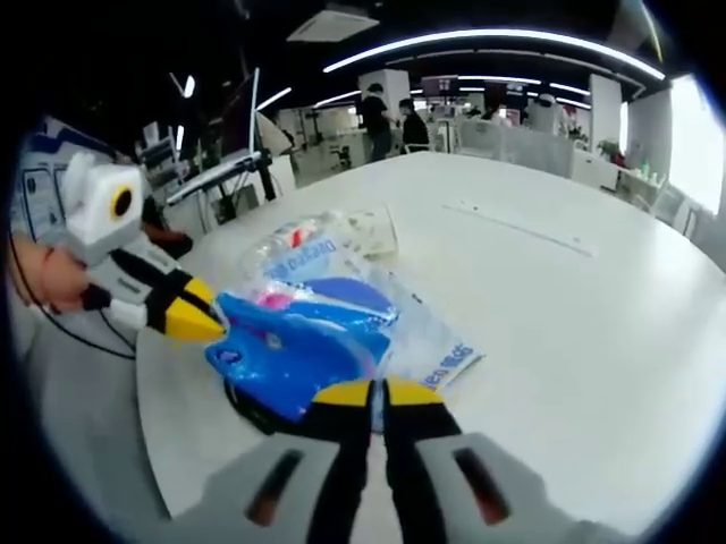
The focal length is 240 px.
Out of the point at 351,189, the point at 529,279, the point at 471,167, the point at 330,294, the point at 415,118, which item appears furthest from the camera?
the point at 415,118

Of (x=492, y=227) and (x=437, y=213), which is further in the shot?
(x=437, y=213)

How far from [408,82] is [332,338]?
22.413ft

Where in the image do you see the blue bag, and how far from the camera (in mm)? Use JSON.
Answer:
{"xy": [297, 349], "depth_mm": 146}

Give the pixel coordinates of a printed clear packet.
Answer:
(440, 357)

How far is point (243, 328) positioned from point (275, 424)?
7.6 centimetres

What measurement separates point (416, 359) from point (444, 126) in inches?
127.79

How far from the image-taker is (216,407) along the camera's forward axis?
155mm

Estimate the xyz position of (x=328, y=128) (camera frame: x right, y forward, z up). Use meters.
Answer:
(-1.077, 4.884, 3.537)

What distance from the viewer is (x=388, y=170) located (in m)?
0.71

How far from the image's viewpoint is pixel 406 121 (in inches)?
96.86

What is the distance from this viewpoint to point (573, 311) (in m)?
0.19

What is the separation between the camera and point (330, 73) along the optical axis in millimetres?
4161

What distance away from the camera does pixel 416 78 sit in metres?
4.37

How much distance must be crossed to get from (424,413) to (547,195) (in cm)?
62.1

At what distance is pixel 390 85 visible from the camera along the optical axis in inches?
170.72

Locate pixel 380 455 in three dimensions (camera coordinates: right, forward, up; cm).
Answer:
(0.5, 12.5, -11.9)

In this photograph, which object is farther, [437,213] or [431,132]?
[431,132]

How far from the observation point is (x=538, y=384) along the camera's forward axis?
0.14 meters
